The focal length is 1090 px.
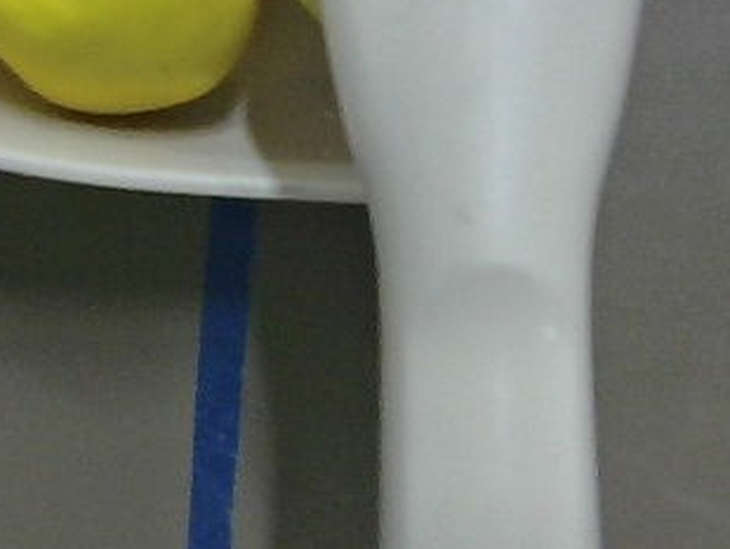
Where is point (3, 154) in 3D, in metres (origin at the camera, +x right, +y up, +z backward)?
(-0.057, 0.019, -0.170)

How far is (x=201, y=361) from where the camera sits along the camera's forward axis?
0.227m

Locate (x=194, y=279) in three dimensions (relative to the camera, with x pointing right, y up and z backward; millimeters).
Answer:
(-35, -1, -224)

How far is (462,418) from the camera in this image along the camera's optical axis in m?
0.124

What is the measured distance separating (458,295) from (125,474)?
0.433 ft

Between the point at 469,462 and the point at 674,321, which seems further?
the point at 674,321

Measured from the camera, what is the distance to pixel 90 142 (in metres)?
0.177

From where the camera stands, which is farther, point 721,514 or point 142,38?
point 721,514

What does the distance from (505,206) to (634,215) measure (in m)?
0.092

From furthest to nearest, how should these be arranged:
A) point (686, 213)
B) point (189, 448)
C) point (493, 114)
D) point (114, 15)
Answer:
point (189, 448) → point (686, 213) → point (114, 15) → point (493, 114)

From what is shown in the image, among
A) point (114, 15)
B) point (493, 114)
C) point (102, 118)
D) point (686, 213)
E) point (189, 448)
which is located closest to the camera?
point (493, 114)

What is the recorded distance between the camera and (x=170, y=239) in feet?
0.731

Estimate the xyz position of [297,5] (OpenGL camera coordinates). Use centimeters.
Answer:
(-1.2, 4.7, -18.9)

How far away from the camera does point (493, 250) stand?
0.406 ft

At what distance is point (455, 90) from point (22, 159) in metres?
0.079

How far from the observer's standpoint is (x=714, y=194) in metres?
0.205

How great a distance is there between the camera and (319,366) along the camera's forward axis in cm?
22.3

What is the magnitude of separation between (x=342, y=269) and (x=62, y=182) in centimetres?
6.1

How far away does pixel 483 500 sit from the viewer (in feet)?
0.403

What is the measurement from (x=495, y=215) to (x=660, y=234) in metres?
0.094

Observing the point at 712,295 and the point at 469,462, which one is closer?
the point at 469,462

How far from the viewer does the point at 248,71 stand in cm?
19.0

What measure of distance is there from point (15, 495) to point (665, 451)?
0.136 meters
